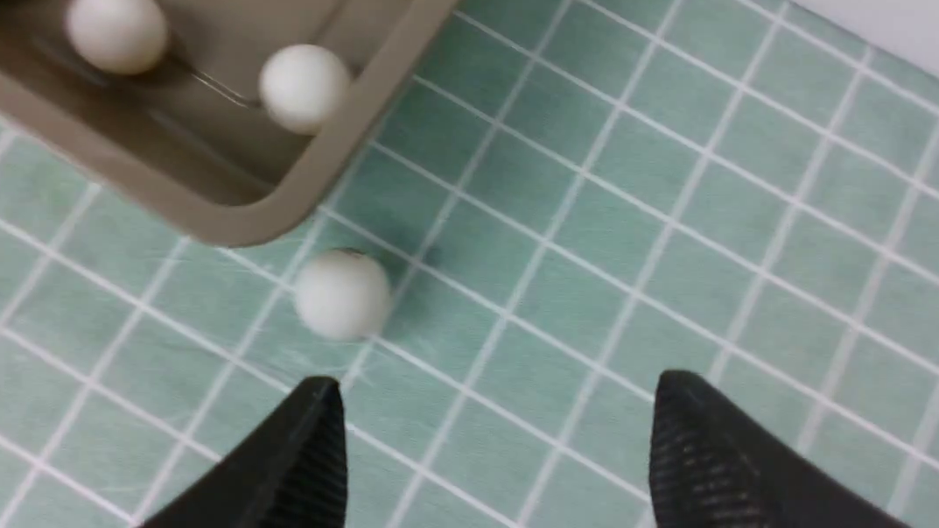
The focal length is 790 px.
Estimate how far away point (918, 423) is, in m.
0.36
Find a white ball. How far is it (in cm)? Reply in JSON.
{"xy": [341, 288], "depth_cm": 32.4}
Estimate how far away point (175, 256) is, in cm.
35.5
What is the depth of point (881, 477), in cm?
35.8
